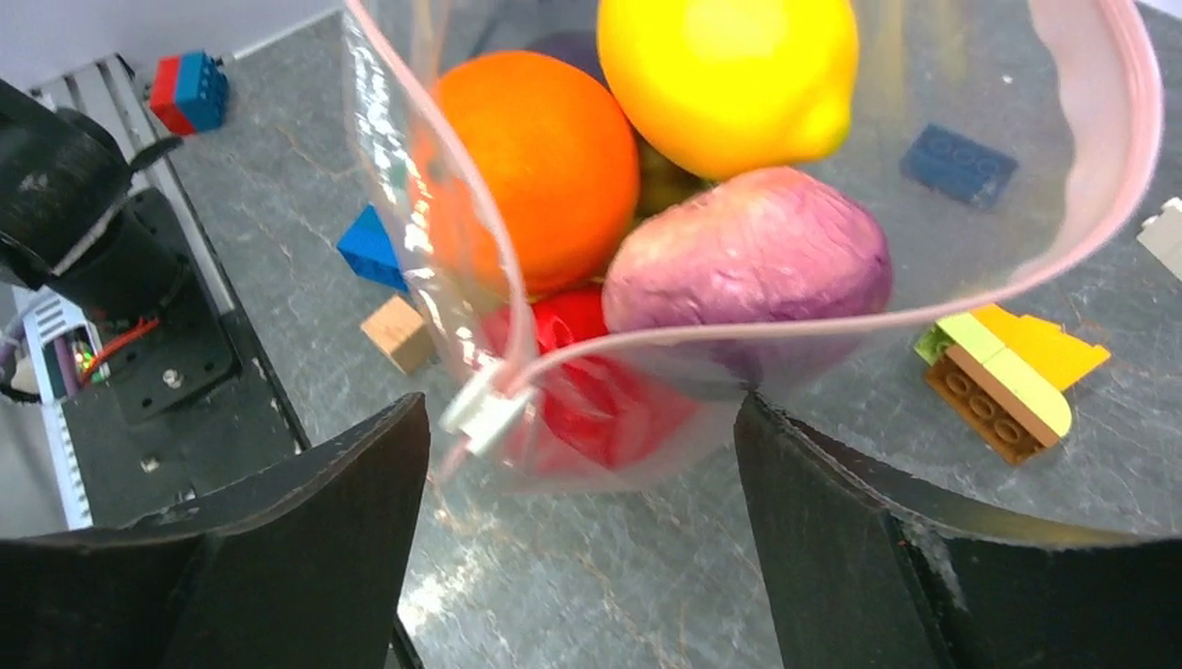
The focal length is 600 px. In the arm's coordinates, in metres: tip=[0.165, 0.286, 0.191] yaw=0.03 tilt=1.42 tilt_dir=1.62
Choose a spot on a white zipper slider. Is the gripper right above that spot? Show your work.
White zipper slider: at (481, 411)
Spot straight below the gripper: (584, 416)
Offset right in the image ~ -0.012 m
Offset up in the image ~ -0.022 m
Image right, in the arm's axes = (cos(yaw), sin(yaw)) = (cos(0.03), sin(0.03)) = (1.000, 0.030)
Image up, in the arm's axes = (-sin(yaw), cos(yaw)) = (-0.030, 1.000)
Move = offset right * image right + offset up * image up = -0.012 * (1.000, 0.030) + (-0.022) * (-0.030, 1.000) = (-0.011, -0.022) m
New position = tip + move = (0.165, 0.286) + (-0.011, -0.022) = (0.154, 0.264) m
Length of the move = sqrt((-0.011)**2 + (-0.022)**2) = 0.025 m
Lined up (within 0.02 m)? 0.025 >= 0.02, so no
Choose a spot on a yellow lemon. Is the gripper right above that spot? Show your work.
Yellow lemon: at (732, 70)
Spot straight below the gripper: (584, 416)
Offset right in the image ~ 0.040 m
Offset up in the image ~ 0.070 m
Image right, in the arm's axes = (cos(yaw), sin(yaw)) = (cos(0.03), sin(0.03)) = (1.000, 0.030)
Image up, in the arm's axes = (-sin(yaw), cos(yaw)) = (-0.030, 1.000)
Move = offset right * image right + offset up * image up = 0.040 * (1.000, 0.030) + 0.070 * (-0.030, 1.000) = (0.038, 0.071) m
New position = tip + move = (0.165, 0.286) + (0.038, 0.071) = (0.203, 0.357) m
Length of the move = sqrt(0.038**2 + 0.071**2) = 0.081 m
Lined up (within 0.02 m)? 0.081 >= 0.02, so no
